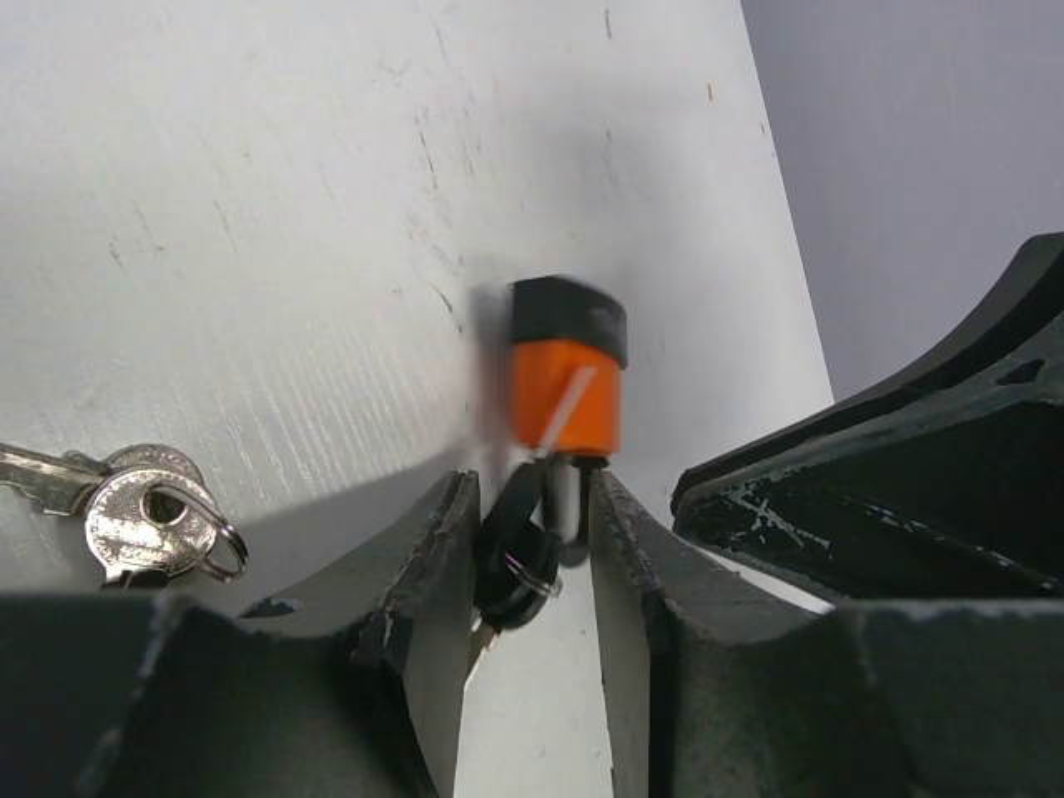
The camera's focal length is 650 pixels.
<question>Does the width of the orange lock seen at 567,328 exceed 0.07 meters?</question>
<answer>no</answer>
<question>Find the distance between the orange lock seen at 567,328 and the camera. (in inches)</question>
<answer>That's 6.2 inches.</answer>
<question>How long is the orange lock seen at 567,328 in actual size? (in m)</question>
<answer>I'd guess 0.043 meters.</answer>
